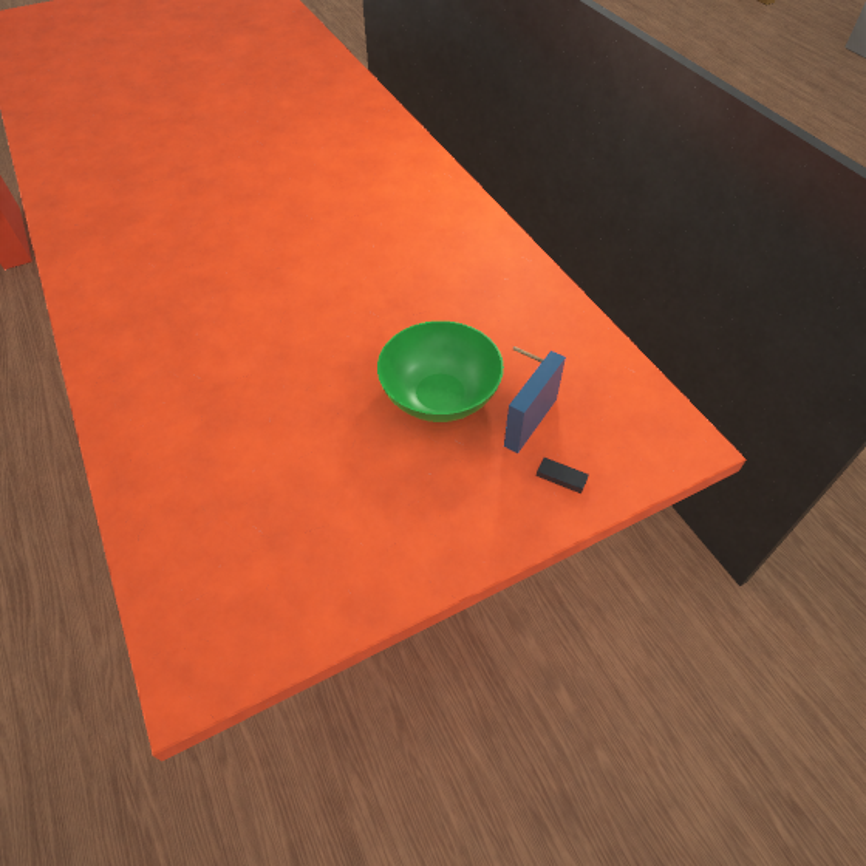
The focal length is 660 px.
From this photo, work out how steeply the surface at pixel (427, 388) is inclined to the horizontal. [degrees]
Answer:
0
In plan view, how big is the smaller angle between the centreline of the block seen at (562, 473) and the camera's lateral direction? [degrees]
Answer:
27
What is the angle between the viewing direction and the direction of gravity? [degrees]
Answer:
37
